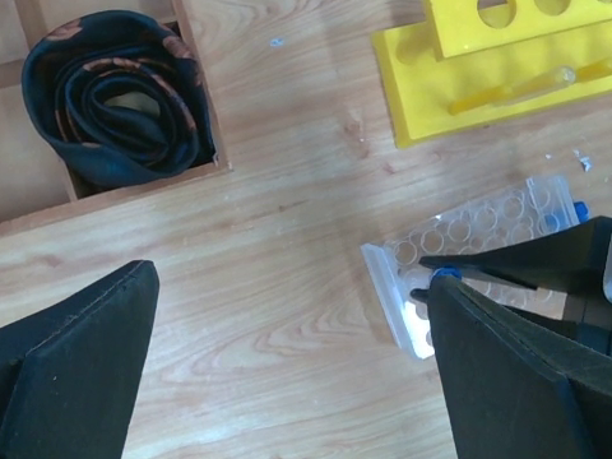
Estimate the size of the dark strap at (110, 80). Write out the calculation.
Real size ≈ 8.6 cm
Opposite edges: (94, 15), (136, 184)
Size in pixels = sqrt((136 - 94)^2 + (184 - 15)^2) = 174 px
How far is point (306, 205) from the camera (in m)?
0.363
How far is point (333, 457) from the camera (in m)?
0.369
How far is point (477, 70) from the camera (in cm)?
36.1
